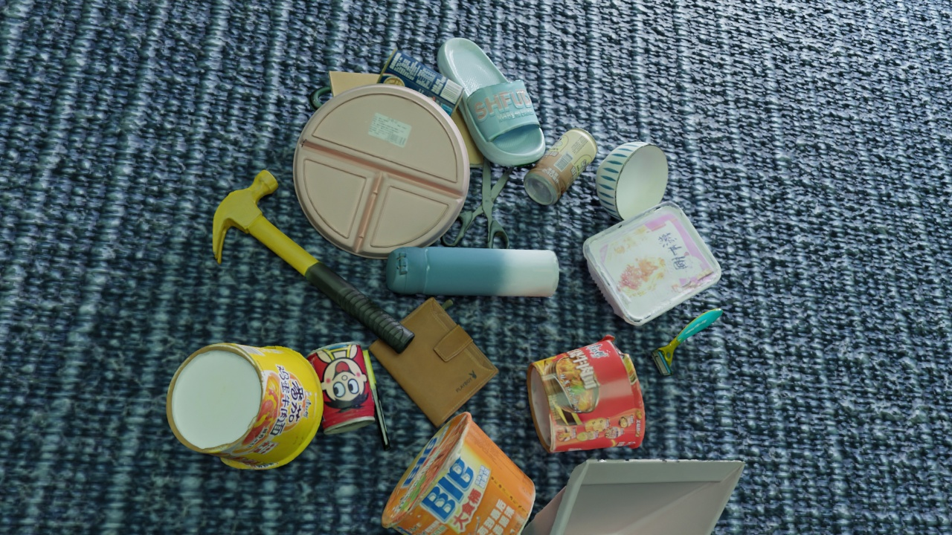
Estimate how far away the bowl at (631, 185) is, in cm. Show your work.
Edges: (627, 142), (627, 219)
Real size across the view ≈ 11.1 cm
Size in pixels = 219 − 142 = 77 px
Focal length ≈ 680 px
Distance = focal length × real size / size in pixels = 680 × 11.1 / 77 = 98.0 cm
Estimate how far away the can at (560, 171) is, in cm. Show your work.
Edges: (590, 133), (531, 198)
Real size across the view ≈ 12.7 cm
Size in pixels = √((590 − 531)² + (198 − 133)²) = 88 px
Distance = focal length × real size / size in pixels = 680 × 12.7 / 88 = 98.1 cm
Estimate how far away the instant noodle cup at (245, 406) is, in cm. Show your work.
Edges: (166, 406), (323, 406)
Real size across the view ≈ 16.6 cm
Size in pixels = 323 − 166 = 157 px
Distance = focal length × real size / size in pixels = 680 × 16.6 / 157 = 71.9 cm
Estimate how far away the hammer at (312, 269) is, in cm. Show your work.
Edges: (252, 183), (402, 352)
Real size across the view ≈ 28.0 cm
Size in pixels = √((402 − 252)² + (352 − 183)²) = 226 px
Distance = focal length × real size / size in pixels = 680 × 28.0 / 226 = 84.2 cm
